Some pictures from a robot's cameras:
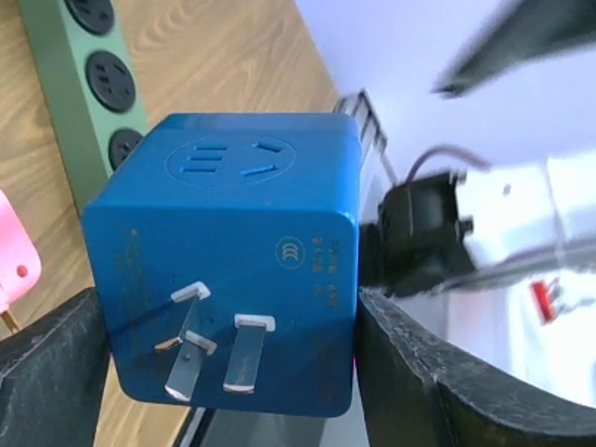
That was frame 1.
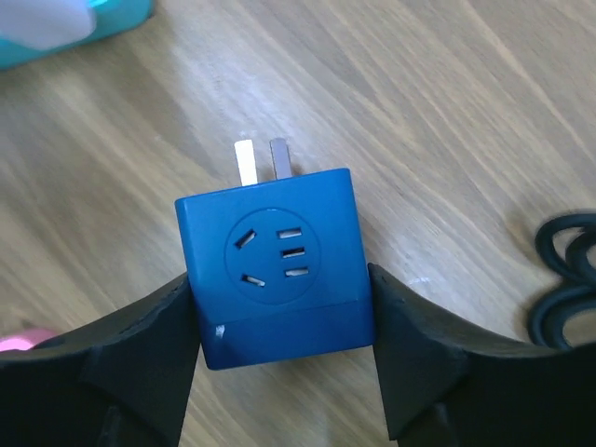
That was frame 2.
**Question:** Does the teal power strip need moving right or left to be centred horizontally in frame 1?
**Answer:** right

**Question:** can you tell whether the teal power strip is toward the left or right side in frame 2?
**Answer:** left

